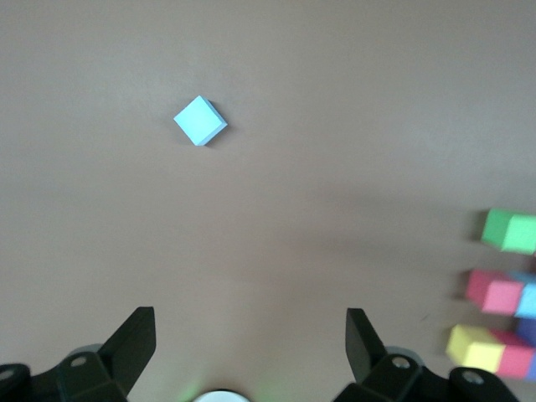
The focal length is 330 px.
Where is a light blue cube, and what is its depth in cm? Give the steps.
Location: (199, 121)
Opposite edges: (187, 106), (214, 136)
Size in the image = √((214 - 187)² + (136 - 106)²) = 40 px
Physical size ≈ 6.6 cm
Depth = focal length × physical size / size in the image = 330 × 6.6 / 40 = 54.5 cm
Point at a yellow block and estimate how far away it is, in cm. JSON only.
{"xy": [473, 347], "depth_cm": 61.9}
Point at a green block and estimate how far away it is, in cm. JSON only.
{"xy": [508, 229], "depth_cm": 56.5}
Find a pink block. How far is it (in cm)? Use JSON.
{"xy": [492, 289], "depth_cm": 59.5}
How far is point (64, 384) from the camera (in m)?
0.097
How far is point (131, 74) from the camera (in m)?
0.593
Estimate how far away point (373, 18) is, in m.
0.564
